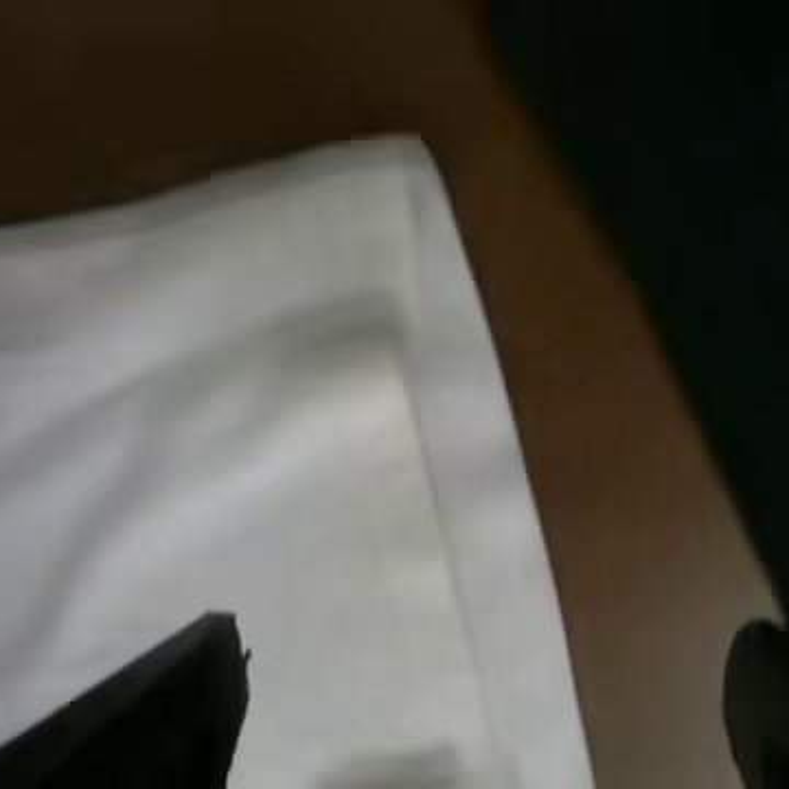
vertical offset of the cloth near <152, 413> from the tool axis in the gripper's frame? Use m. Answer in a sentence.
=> In the tool frame, the vertical correction needed to align with the cloth near <152, 413> is 0.021 m down.
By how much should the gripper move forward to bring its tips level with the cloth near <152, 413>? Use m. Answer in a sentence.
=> Along the gripper's pointing direction, the cloth near <152, 413> lies ahead of the fingertips by 0.114 m.
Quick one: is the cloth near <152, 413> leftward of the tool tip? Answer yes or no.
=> Yes.
